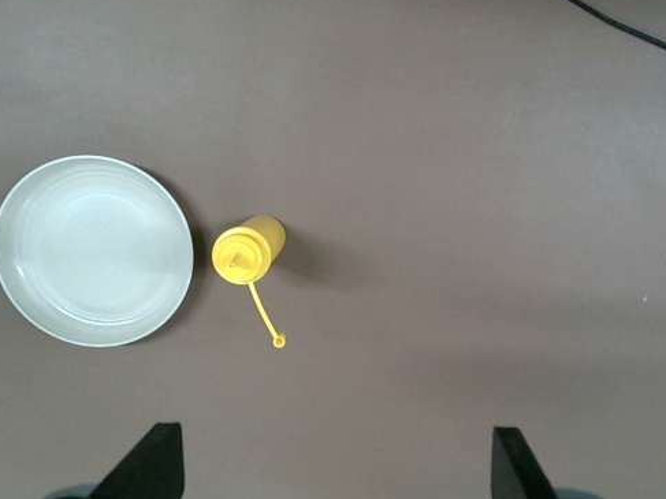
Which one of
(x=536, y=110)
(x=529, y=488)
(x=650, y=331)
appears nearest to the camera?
(x=529, y=488)

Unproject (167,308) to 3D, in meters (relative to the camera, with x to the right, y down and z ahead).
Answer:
(-0.172, 0.061, 0.570)

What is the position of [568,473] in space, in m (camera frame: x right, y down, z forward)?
(0.284, 0.272, 0.617)

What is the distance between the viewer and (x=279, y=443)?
0.616 meters

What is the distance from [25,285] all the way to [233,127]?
271mm

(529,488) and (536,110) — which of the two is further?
(536,110)

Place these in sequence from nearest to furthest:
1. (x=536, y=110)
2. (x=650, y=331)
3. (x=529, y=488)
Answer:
(x=529, y=488), (x=536, y=110), (x=650, y=331)

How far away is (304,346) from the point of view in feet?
1.956

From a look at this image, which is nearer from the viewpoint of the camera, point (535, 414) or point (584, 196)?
point (584, 196)

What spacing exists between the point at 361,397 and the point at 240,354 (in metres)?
0.145

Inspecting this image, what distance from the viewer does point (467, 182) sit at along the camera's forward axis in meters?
0.564

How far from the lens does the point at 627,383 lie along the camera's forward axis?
23.52 inches

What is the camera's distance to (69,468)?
2.045 feet

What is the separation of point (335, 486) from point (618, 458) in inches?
13.52

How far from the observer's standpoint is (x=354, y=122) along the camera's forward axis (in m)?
0.555

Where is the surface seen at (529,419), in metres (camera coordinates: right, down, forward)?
(0.232, 0.200, 0.606)

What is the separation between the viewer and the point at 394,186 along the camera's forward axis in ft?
1.854

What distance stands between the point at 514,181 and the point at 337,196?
19.4 cm

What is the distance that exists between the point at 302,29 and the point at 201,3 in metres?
0.104

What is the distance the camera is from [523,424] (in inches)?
23.92

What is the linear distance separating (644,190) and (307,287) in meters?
0.392

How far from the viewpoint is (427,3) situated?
21.09 inches
